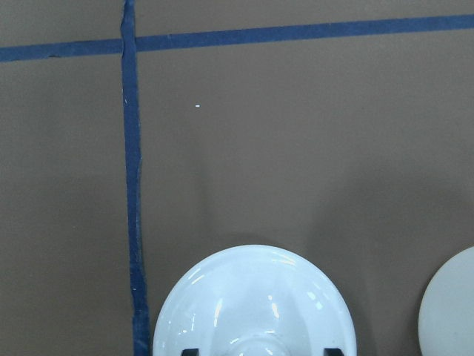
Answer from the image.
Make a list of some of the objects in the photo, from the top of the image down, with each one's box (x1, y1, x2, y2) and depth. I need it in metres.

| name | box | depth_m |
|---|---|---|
| white round plate | [153, 245, 356, 356] | 0.198 |
| white round plate | [418, 247, 474, 356] | 0.200 |

